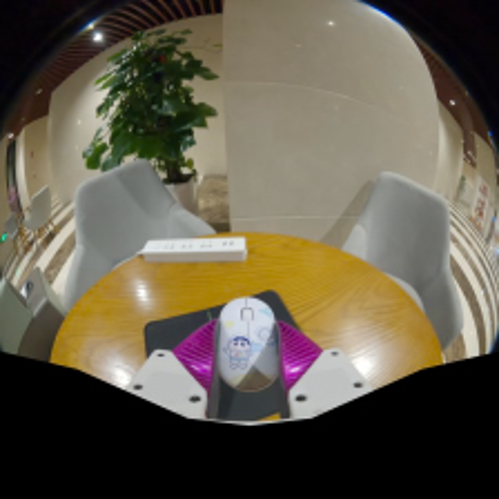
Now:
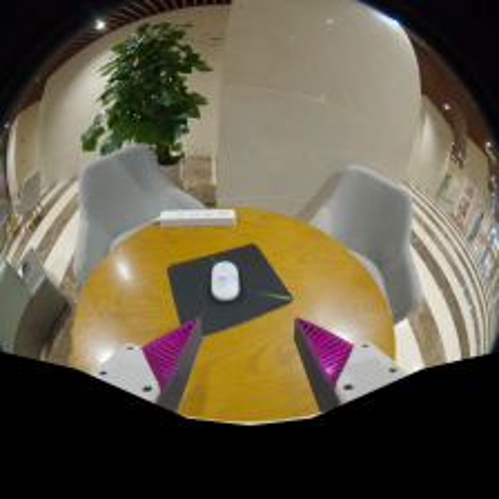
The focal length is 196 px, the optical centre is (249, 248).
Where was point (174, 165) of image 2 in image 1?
[186, 184]
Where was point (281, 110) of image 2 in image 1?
[299, 108]
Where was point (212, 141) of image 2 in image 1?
[229, 158]
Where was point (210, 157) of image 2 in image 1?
[226, 174]
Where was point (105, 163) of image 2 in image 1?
[103, 181]
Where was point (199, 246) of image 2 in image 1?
[192, 293]
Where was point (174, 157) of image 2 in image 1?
[186, 174]
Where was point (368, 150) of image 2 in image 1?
[399, 154]
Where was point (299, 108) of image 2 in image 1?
[320, 105]
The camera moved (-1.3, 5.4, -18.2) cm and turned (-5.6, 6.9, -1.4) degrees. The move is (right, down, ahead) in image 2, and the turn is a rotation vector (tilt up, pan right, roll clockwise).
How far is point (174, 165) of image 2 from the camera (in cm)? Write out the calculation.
Match in image 1: (186, 184)
Lens distortion: too large to triangulate
Depth by eye ≈ 159.8 cm
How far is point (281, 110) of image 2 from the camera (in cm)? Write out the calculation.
Match in image 1: (299, 108)
Lens distortion: too large to triangulate
Depth by eye ≈ 75.1 cm
